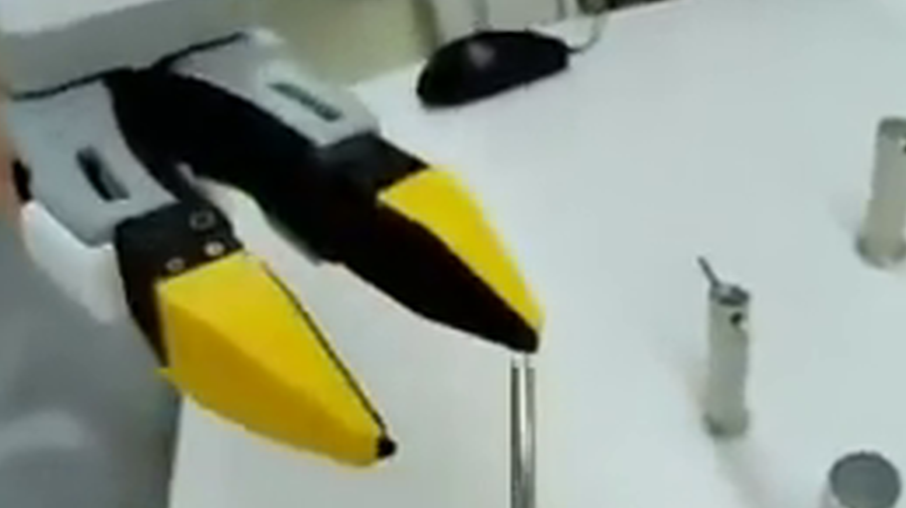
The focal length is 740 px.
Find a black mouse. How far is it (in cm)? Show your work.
Pixel: (494, 61)
Endpoints: (418, 86), (557, 39)
Size in the image = √((557 - 418)² + (86 - 39)²) = 147 px
Real size ≈ 10.5 cm
Distance = focal length × real size / size in the image = 740 × 10.5 / 147 = 52.9 cm
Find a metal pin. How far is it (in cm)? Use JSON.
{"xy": [883, 239], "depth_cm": 29.4}
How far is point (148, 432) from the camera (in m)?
0.310
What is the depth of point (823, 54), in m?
0.467
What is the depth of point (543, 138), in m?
0.443
